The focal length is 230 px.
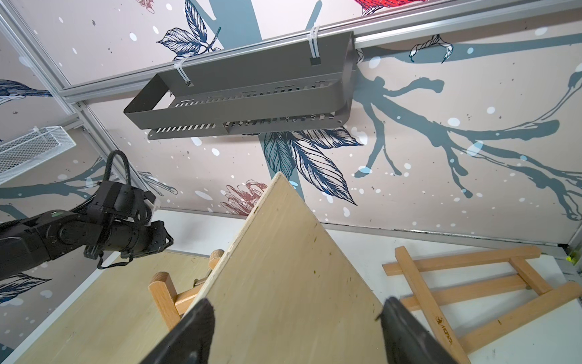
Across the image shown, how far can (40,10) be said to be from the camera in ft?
1.777

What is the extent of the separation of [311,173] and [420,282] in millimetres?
312

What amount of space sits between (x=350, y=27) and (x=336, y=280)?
1.070ft

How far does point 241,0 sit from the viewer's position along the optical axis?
1.312 feet

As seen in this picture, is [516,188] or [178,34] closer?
[516,188]

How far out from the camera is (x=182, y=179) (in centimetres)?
76.4

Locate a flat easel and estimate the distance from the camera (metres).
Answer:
(466, 287), 0.404 metres

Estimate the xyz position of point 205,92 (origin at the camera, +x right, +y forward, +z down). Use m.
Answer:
(-0.178, 0.477, -0.176)

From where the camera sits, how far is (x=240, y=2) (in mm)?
402

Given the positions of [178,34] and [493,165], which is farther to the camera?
[178,34]

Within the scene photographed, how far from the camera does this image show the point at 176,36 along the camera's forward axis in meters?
0.480

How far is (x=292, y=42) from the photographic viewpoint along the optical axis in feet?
1.155

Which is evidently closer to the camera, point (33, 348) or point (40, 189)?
point (33, 348)

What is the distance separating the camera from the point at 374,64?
1.267ft

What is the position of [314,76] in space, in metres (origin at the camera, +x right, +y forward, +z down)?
(0.041, 0.382, -0.167)

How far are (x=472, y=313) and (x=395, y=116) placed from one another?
1.150ft

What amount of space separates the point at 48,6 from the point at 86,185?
44.1 centimetres

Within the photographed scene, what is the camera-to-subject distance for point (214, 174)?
27.51 inches
